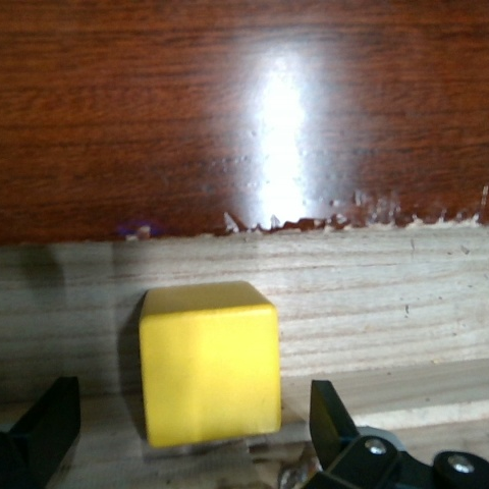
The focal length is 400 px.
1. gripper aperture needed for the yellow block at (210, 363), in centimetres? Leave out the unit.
5.1
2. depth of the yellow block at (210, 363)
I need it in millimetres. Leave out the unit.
143
